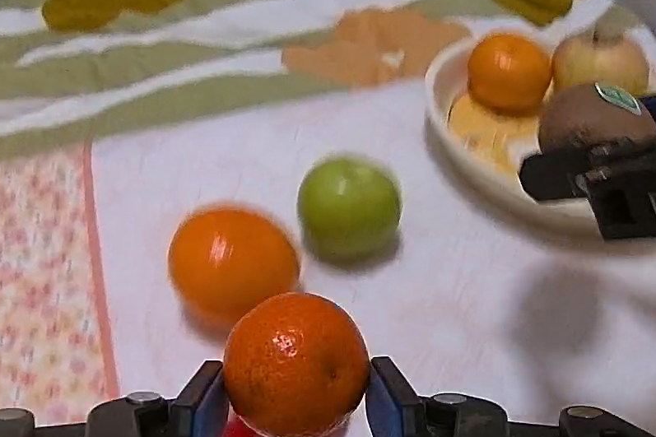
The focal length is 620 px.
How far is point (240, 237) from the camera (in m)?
0.275
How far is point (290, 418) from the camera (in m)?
0.133
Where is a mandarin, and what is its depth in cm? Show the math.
Position in the image: (295, 366)
Edges: (242, 420), (348, 314)
Size in pixels = √((348 - 242)² + (420 - 314)²) = 150 px
Actual size ≈ 3.5 cm
Distance from the camera = focal length · actual size / size in pixels = 620 · 3.5 / 150 = 14.5 cm
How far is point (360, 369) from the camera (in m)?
0.141
